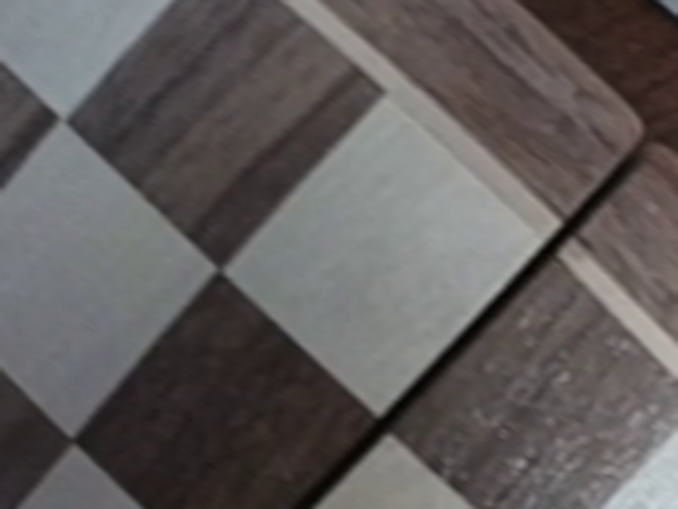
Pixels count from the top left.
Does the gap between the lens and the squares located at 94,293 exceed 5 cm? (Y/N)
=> Y
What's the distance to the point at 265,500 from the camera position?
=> Close to 10.7 cm.
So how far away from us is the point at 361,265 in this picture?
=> Somewhere near 10.6 cm.
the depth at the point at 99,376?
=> Approximately 10.8 cm.
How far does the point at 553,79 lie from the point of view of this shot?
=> Its depth is about 10.5 cm.
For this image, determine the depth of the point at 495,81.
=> Maybe 10.6 cm.
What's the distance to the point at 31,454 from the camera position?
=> Maybe 10.9 cm.
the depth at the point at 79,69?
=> 10.9 cm or so.
